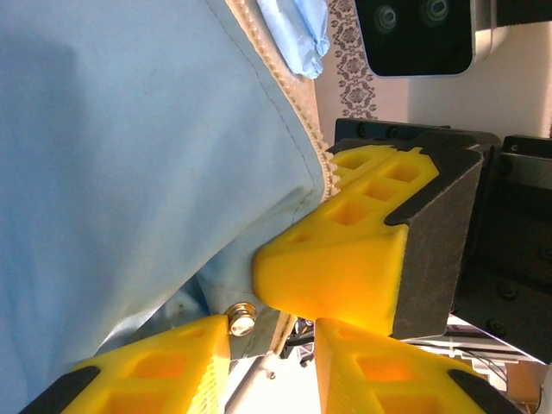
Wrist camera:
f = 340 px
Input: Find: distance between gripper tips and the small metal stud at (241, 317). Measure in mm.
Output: It measures 10 mm.
